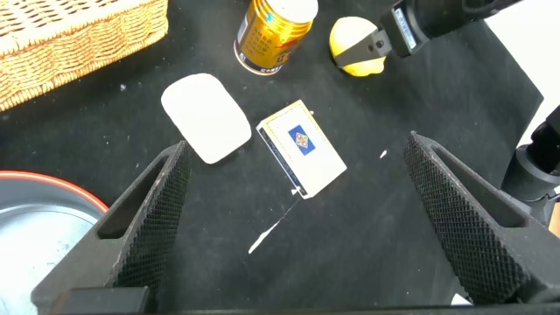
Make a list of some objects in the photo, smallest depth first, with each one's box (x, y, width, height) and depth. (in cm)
1. wicker basket: [0, 0, 168, 111]; 20.4 cm
2. gray bowl: [0, 172, 108, 143]; 21.4 cm
3. white soap bar: [161, 74, 90, 90]; 27.4 cm
4. yellow drink can: [234, 0, 84, 75]; 27.6 cm
5. white soap bar: [256, 101, 90, 98]; 30.5 cm

